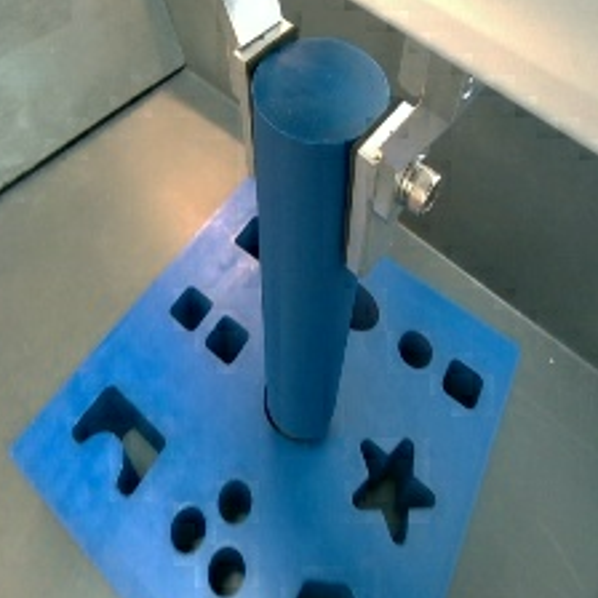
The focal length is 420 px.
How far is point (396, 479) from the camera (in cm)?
27.2
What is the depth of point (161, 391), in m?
0.25
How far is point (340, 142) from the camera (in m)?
0.10
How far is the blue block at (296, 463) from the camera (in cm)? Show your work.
Real size ≈ 22.5 cm
Edges: (108, 339), (452, 565)
Size in the image = sqrt((452 - 108)^2 + (565 - 339)^2) = 412 px
Depth = focal length * real size / size in the image = 420 * 22.5 / 412 = 22.9 cm
